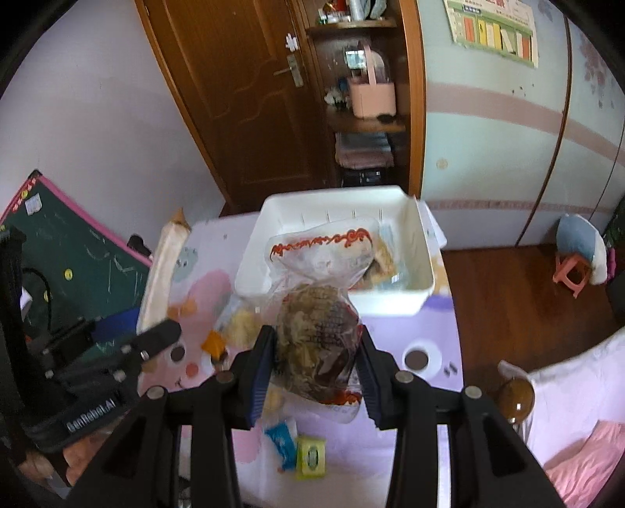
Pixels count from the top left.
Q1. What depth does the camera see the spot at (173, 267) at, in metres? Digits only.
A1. 0.14

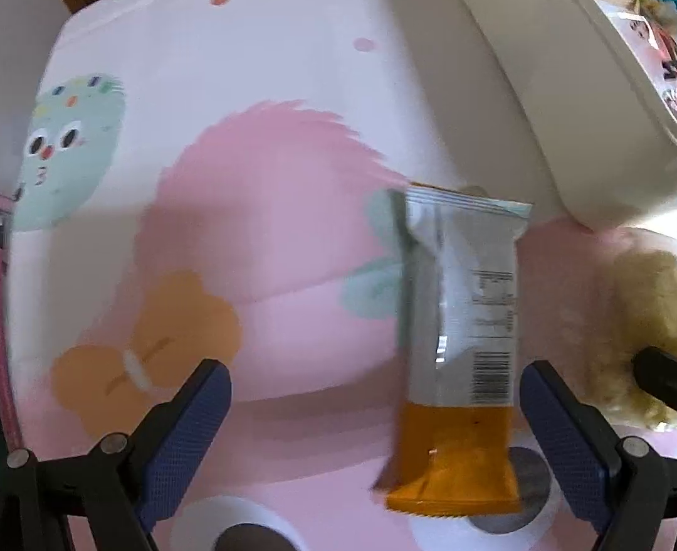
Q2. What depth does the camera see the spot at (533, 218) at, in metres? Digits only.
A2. 0.16

